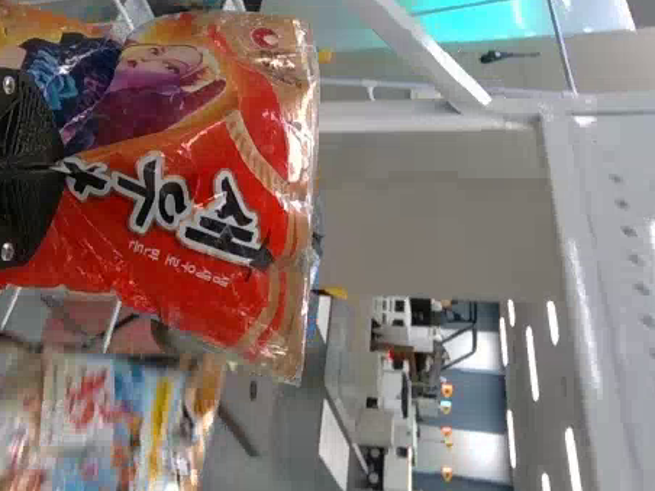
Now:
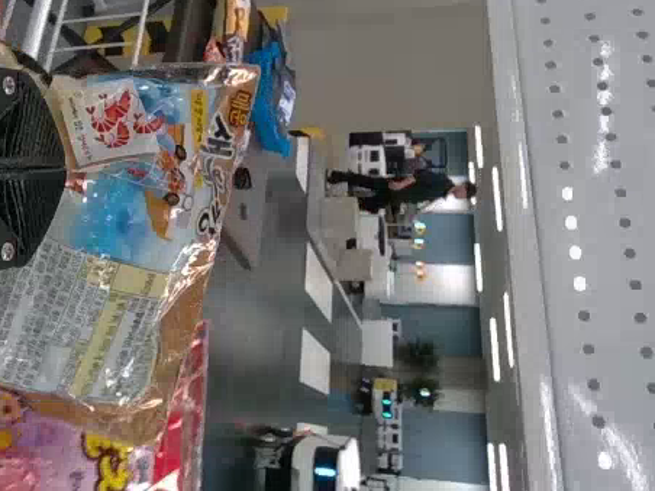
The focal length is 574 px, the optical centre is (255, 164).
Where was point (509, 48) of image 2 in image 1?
[613, 394]
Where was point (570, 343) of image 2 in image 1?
out of view
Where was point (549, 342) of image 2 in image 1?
out of view
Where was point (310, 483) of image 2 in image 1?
out of view
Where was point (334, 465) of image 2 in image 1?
out of view
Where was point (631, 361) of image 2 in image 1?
out of view
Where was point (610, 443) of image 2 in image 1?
out of view
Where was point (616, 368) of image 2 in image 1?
out of view
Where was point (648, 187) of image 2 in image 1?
out of view
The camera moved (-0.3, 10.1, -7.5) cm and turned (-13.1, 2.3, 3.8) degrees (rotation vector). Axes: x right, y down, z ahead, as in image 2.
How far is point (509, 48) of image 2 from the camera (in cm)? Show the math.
Same point in image 1: (613, 394)
Lens distortion: small
Without the rotation = (613, 394) rotated by (13.1, -2.3, -3.8) degrees = (572, 228)
Shift in y = 228 - 48 = 180 px
Pixels from centre = 228 - 164 = 64 px
Depth = (focal length * move down - pixels from centre * move ahead) / shift = (574 * 10.1 - 64 * (-7.5)) / 180 = (5797.4 - (-480)) / 180 = 6277.4 / 180 = 34.9 cm
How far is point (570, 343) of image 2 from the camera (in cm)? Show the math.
Same point in image 1: out of view, so can't triangulate
Depth by eye ≈ 27.5 cm
